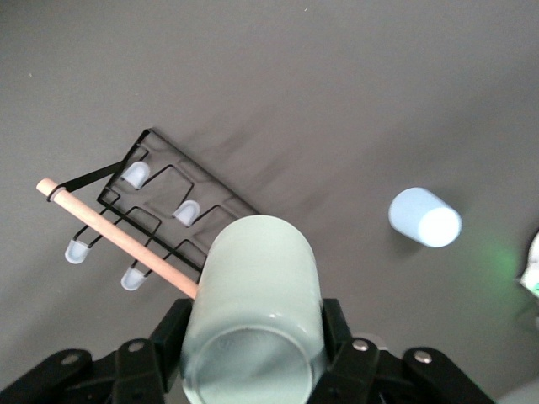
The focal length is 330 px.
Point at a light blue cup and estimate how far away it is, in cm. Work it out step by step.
Location: (424, 218)
Endpoints: (393, 199), (458, 236)
Size in pixels = sqrt((458 - 393)^2 + (236 - 199)^2) = 75 px
Physical size: about 10.6 cm
Depth = focal length * physical size / size in pixels = 330 * 10.6 / 75 = 46.6 cm
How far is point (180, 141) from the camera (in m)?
0.458
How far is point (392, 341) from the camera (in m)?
0.571
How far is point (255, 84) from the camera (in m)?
0.446
